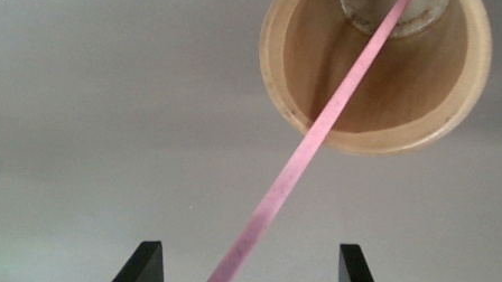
best vertical move in the frame to get away from the tan wooden cup at (x=405, y=84): down
With respect to the pink chopstick at (x=301, y=160), the tan wooden cup at (x=405, y=84) is positioned to the right in the frame.
Along the image's vertical axis, the pink chopstick at (x=301, y=160) is displaced from the tan wooden cup at (x=405, y=84) in this direction: down.
